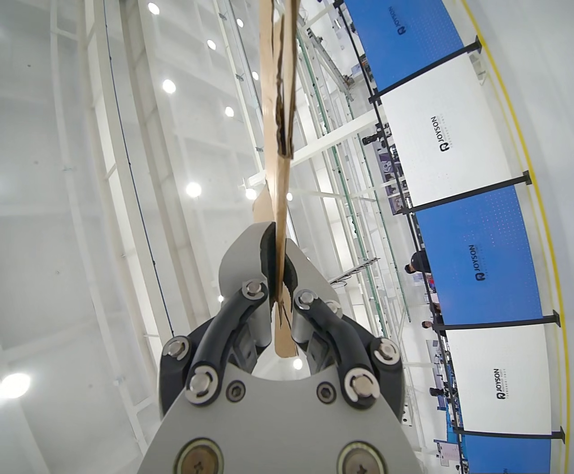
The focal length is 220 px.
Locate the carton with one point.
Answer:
(278, 133)

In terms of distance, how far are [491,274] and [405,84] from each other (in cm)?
225.7

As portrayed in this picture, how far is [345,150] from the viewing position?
872.2cm

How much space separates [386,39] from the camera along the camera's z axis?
2.327 m

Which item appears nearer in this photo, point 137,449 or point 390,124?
point 390,124

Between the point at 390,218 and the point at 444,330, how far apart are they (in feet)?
21.964

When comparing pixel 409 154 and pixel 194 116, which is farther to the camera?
pixel 194 116

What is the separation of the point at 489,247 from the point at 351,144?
7.865 meters

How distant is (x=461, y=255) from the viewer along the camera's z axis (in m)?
2.240

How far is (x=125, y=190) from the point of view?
4.212m

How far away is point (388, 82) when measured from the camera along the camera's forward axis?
2.398 metres

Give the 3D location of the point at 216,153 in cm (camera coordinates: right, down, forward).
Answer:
(-157.9, -225.9, 536.9)

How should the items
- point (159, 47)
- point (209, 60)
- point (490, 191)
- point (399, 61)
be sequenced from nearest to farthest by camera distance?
point (490, 191) → point (399, 61) → point (159, 47) → point (209, 60)

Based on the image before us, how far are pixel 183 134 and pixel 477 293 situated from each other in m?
6.050

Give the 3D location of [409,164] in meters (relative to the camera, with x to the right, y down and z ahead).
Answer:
(1.486, -0.891, 2.406)

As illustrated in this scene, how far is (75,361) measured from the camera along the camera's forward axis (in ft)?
9.282

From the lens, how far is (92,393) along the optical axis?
2.786 metres

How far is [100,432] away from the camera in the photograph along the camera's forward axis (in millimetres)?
2642
